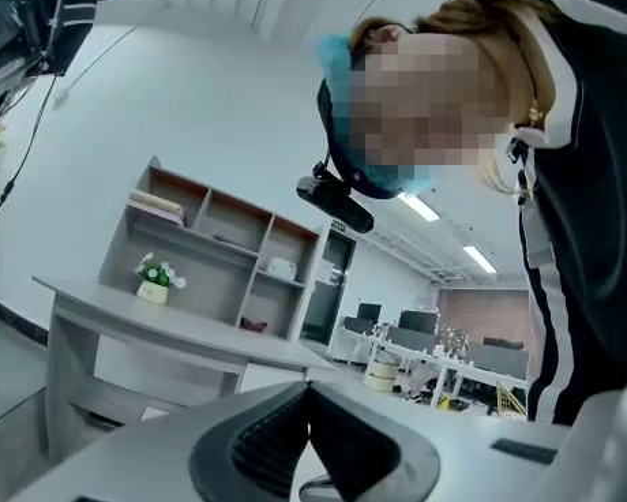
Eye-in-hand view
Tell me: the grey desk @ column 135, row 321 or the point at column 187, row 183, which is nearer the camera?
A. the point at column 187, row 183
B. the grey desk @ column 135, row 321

B.

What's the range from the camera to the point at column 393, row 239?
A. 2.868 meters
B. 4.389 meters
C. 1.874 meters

B.

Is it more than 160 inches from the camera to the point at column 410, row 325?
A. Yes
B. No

B.

